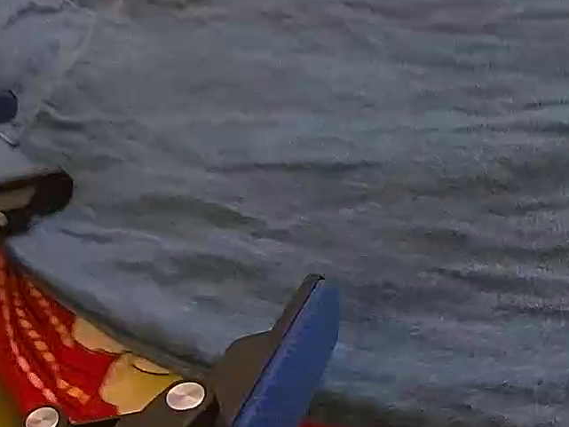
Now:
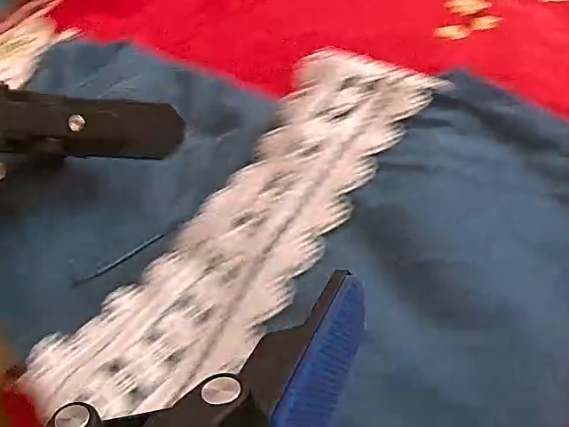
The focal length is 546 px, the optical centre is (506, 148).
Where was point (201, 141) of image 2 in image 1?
[98, 14]
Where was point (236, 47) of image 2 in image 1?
out of view
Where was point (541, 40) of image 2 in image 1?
out of view
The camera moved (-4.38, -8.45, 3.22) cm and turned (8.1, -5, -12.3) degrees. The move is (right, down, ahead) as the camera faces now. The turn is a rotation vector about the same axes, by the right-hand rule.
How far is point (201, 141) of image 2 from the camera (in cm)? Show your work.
Same point in image 1: (98, 14)
Lens distortion: too large to triangulate
Estimated depth: about 24.5 cm
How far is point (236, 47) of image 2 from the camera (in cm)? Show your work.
Same point in image 1: out of view, so can't triangulate
Estimated depth: about 32.5 cm
